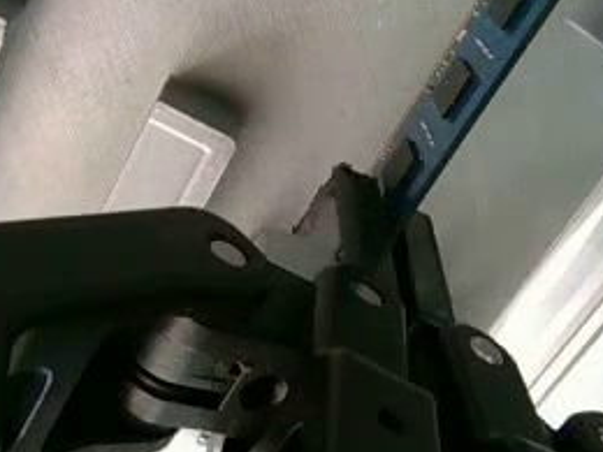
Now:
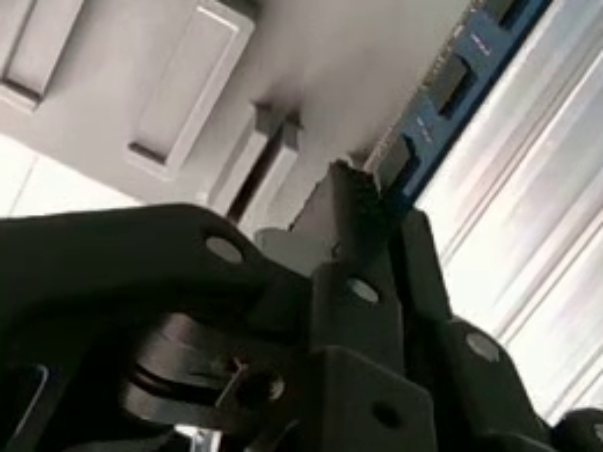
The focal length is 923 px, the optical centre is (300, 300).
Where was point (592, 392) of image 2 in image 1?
out of view
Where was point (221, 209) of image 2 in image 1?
hidden
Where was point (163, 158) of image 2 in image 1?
hidden
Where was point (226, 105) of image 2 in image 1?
hidden
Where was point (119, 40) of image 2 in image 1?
[36, 158]
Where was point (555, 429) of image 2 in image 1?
on the gripper
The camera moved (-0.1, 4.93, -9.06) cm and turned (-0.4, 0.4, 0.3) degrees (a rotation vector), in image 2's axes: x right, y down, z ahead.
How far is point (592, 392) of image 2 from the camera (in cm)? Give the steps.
Match in image 1: out of view, so can't triangulate
Depth by eye ≈ 35.7 cm
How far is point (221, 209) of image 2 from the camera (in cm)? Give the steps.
Match in image 1: hidden, so can't triangulate
Depth by eye ≈ 28.9 cm
